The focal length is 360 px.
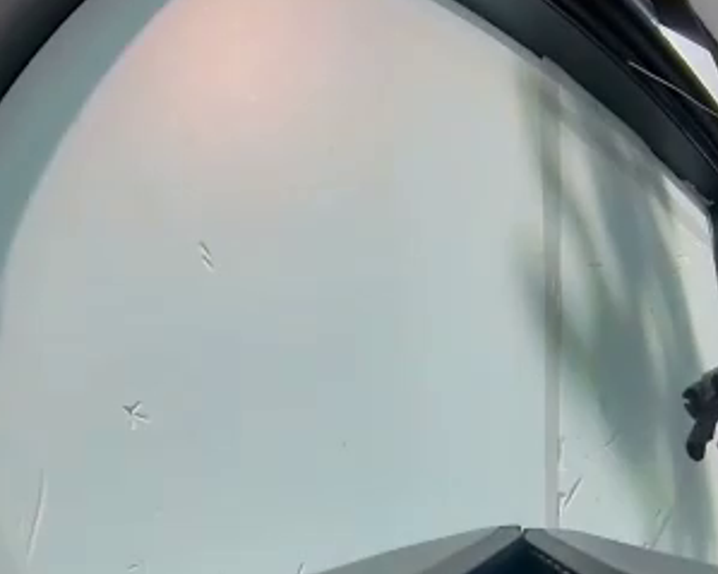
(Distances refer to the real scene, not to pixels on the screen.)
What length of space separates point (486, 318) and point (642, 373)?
194mm

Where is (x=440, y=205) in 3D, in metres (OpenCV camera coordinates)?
(0.054, -0.058, 0.253)

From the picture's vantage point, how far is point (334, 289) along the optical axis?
214mm

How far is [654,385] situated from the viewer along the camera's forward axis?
26.9 centimetres

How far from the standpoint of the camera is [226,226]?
209mm

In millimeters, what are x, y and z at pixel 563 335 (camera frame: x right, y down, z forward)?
(157, 35, 252)

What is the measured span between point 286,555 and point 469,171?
0.906 feet

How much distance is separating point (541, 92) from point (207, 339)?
37.8cm

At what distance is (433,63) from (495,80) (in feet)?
0.23

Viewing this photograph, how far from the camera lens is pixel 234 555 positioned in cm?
15.7

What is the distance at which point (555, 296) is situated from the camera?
0.26 m

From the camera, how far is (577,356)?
0.25m

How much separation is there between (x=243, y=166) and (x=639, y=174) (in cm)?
44.4

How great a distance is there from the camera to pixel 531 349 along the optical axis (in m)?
0.24

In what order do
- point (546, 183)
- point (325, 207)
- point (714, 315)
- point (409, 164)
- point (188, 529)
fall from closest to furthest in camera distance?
1. point (188, 529)
2. point (325, 207)
3. point (409, 164)
4. point (546, 183)
5. point (714, 315)

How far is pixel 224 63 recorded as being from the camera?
9.39 inches

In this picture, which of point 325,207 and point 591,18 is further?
point 591,18

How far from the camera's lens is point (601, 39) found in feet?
0.94

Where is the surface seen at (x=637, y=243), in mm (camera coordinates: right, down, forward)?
(297, -61, 322)

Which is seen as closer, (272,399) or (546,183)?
(272,399)

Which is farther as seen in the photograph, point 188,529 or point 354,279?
point 354,279

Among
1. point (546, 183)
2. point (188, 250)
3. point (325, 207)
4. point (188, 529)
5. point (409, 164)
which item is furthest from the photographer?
point (546, 183)

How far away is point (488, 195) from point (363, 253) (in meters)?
0.12
